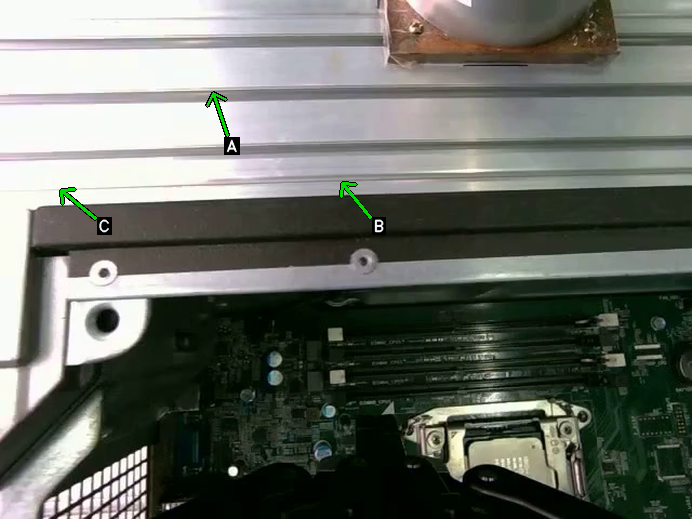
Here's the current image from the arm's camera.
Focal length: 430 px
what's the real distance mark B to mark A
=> 103 millimetres.
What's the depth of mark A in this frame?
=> 277 millimetres.
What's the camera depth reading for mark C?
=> 261 millimetres.
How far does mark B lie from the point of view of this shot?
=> 271 millimetres.
